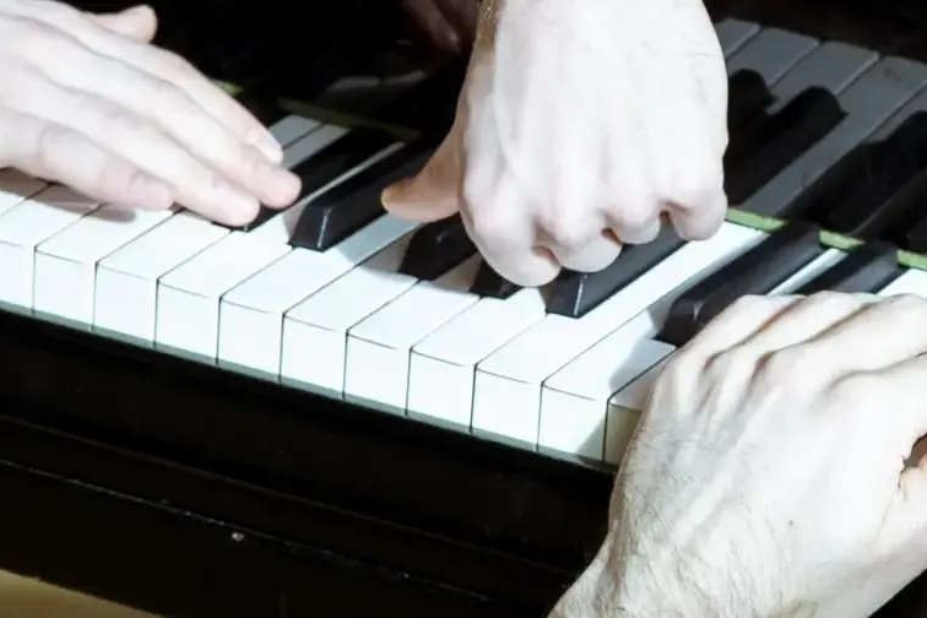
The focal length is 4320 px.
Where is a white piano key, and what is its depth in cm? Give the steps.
Position in the image: (110, 237)
Opposite edges: (36, 294), (312, 119)
Size in the image = sqrt((312 - 36)^2 + (294 - 119)^2) = 327 px
Actual size ≈ 12.5 cm
Depth = focal length * actual size / size in the image = 4320 * 12.5 / 327 = 165.1 cm
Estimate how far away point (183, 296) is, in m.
1.615
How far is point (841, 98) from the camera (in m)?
1.649
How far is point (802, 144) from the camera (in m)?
1.656
